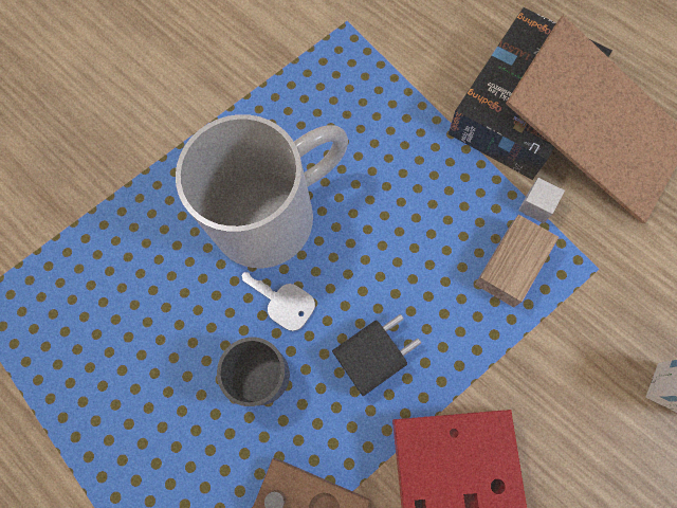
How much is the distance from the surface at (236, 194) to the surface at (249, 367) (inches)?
4.8 in
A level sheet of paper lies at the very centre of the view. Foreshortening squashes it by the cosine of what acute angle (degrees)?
16 degrees
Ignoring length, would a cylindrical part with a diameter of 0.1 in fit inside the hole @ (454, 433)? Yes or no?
yes
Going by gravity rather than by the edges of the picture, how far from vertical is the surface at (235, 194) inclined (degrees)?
90 degrees
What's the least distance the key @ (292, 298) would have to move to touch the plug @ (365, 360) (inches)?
1.1 in
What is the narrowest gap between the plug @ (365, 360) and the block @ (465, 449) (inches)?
0.9 in
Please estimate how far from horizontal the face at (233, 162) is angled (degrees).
90 degrees
